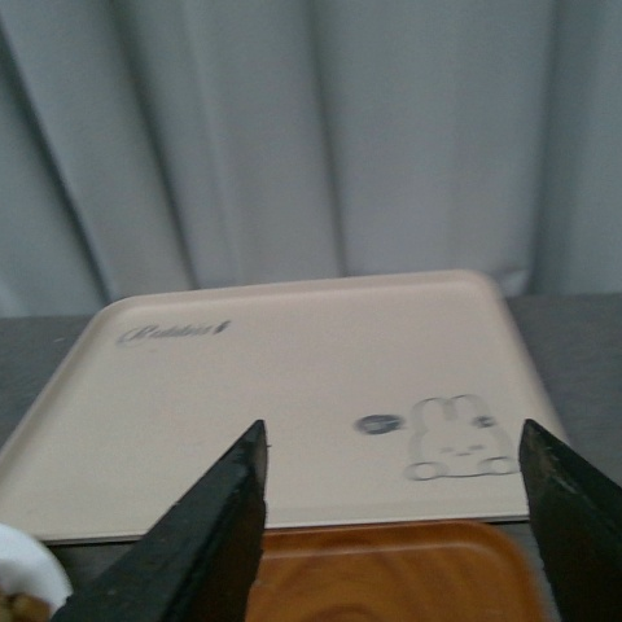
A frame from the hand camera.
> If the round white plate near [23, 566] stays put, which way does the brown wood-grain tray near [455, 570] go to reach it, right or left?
left
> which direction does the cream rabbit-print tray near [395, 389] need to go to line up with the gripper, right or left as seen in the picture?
left
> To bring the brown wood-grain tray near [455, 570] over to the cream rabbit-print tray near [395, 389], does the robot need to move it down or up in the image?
up
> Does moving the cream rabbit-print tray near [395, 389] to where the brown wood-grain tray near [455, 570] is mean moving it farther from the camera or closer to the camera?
closer
